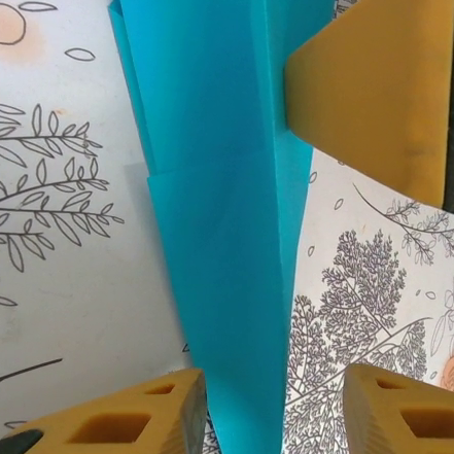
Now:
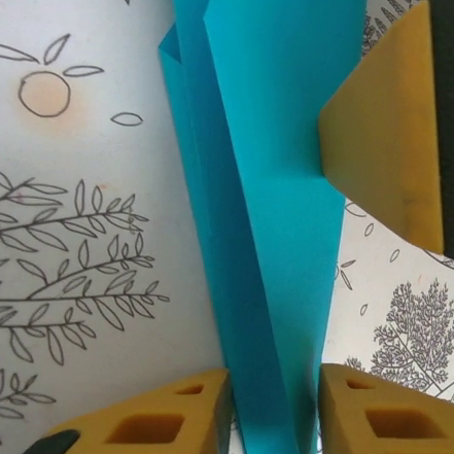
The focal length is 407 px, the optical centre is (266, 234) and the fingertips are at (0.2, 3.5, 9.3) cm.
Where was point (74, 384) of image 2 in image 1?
[34, 290]
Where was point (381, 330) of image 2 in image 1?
[329, 272]
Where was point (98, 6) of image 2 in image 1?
out of view
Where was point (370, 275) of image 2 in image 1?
[315, 219]
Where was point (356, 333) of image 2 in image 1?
[305, 272]
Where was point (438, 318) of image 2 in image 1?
[383, 267]
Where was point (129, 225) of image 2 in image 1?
[84, 150]
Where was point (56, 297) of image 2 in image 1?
[15, 208]
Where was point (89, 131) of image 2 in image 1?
[44, 61]
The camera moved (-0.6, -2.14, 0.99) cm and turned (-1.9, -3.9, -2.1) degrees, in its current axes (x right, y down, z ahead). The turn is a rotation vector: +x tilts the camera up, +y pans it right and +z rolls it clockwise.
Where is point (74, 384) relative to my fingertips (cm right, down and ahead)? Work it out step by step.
Match in image 1: (34, 290)
Lens distortion: small
Without the rotation = (34, 290) rotated by (1.9, 3.9, 2.1) degrees = (69, 267)
Parallax in y = 267 − 384 = -117 px
Pixels from centre = 267 − 234 = 33 px
Depth = (focal length × move down − pixels from centre × move ahead) / parallax = (407 × (-2.14) − 33 × 0.99) / (-117) = (-870.98 − 32.67) / (-117) = -903.65 / (-117) = 7.7 cm
Right of the camera = (x − centre x) × depth / focal length = (74 − 266) × 7.7 / 407 = -3.6 cm
Down from the camera = (y − centre y) × depth / focal length = (384 − 234) × 7.7 / 407 = 2.8 cm
Offset = (right, down, depth) − fingertips = (-3.6, 2.8, 7.7) − (0.2, 3.5, 9.3) = (-3.8, -0.7, -1.6) cm
If I closed now, would that point be between the fingertips? maybe
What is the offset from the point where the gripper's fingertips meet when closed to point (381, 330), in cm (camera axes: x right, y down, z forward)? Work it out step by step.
Match in image 1: (329, 272)
Lens distortion: small
Without the rotation = (329, 272) rotated by (1.9, 3.9, 2.1) degrees = (356, 262)
Parallax in y = 262 − 330 = -68 px
Pixels from centre = 262 − 234 = 28 px
Depth = (focal length × move down − pixels from centre × move ahead) / parallax = (407 × (-2.14) − 28 × 0.99) / (-68) = (-870.98 − 27.72) / (-68) = -898.7 / (-68) = 13.2 cm
Right of the camera = (x − centre x) × depth / focal length = (381 − 266) × 13.2 / 407 = 3.7 cm
Down from the camera = (y − centre y) × depth / focal length = (330 − 234) × 13.2 / 407 = 3.1 cm
Offset = (right, down, depth) − fingertips = (3.7, 3.1, 13.2) − (0.2, 3.5, 9.3) = (3.5, -0.4, 3.9) cm
If I closed now, would that point be between the fingertips? no
